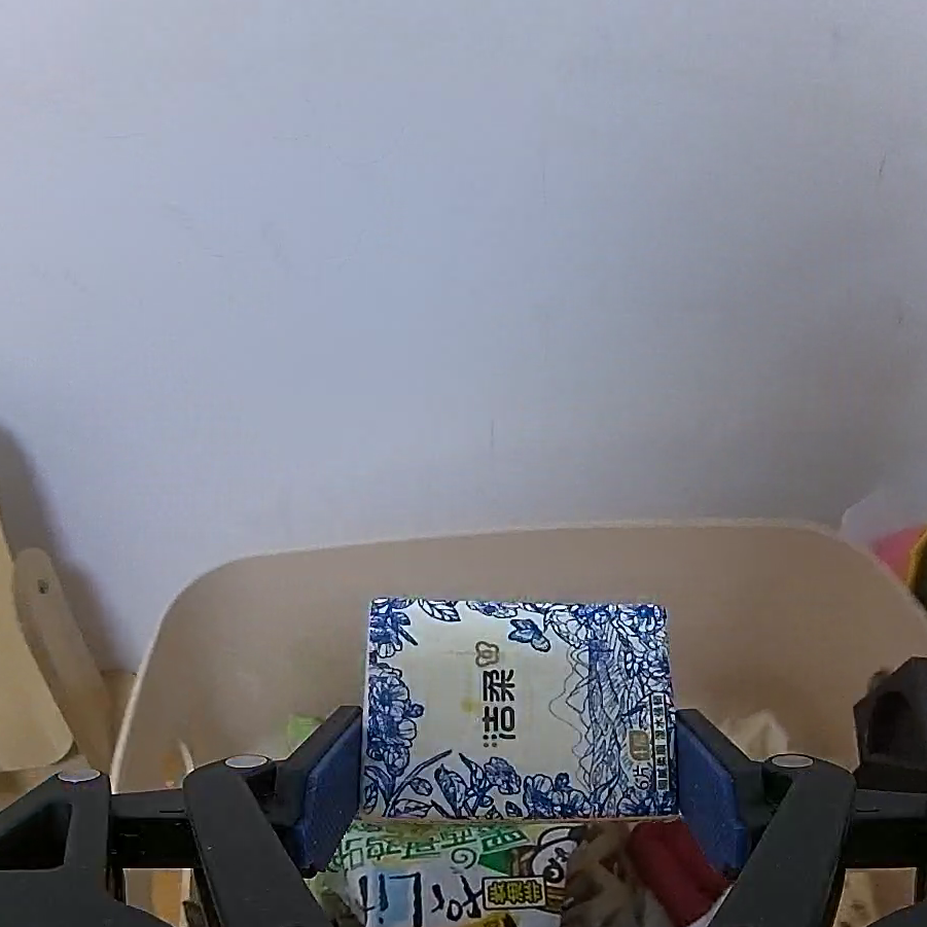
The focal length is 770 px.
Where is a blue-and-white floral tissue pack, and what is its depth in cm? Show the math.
Location: (498, 711)
Edges: (364, 707), (672, 715)
Size in pixels = sqrt((672 - 364)**2 + (715 - 707)**2) = 308 px
True size ~ 5.6 cm
Depth = focal length * true size / size in pixels = 770 * 5.6 / 308 = 14.0 cm
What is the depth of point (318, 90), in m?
0.23
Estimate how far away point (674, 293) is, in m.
0.33
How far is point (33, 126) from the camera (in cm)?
20.0
